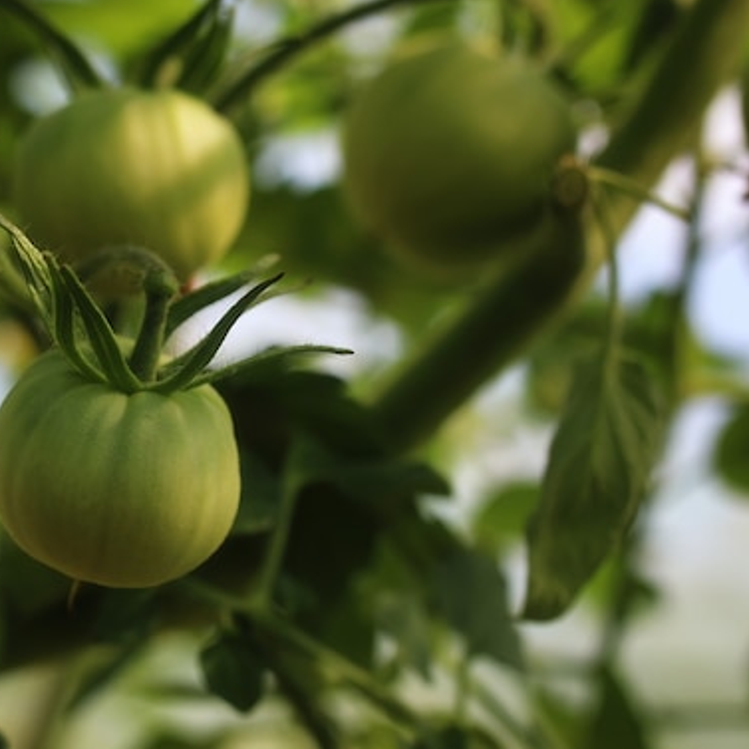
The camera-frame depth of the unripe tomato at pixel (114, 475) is 47.2 centimeters.
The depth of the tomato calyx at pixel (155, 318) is 48.7 centimeters.
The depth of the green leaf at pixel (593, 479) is 59.0 centimeters.
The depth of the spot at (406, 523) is 72.6 centimeters.
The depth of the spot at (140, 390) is 48.2 centimeters.
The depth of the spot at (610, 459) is 59.2 centimeters.
